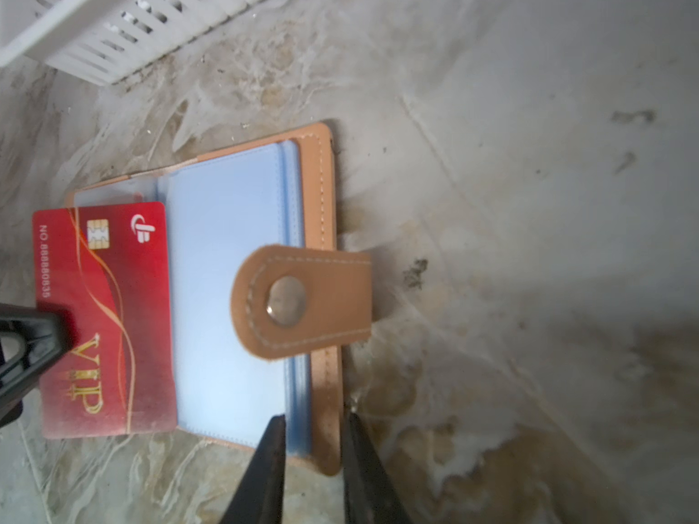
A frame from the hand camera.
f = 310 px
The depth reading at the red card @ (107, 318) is 11.1 centimetres.
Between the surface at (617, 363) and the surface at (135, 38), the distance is 18.6 centimetres.
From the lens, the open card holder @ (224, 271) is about 10.5 centimetres away.
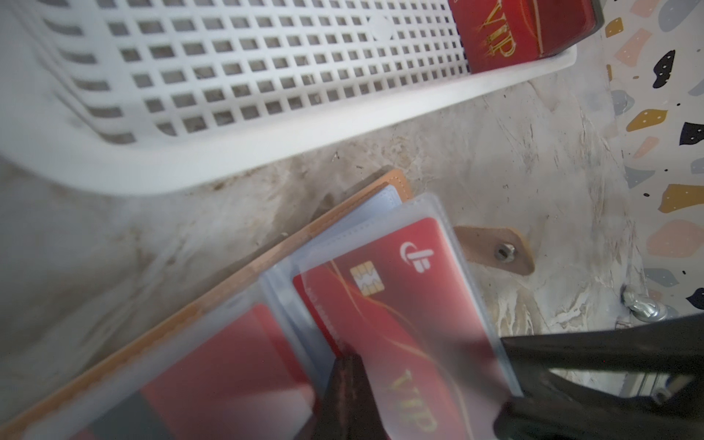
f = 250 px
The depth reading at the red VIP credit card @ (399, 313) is 8.1 centimetres.
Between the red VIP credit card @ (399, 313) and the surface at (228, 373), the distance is 5.5 centimetres.
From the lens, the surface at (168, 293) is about 7.6 centimetres away.
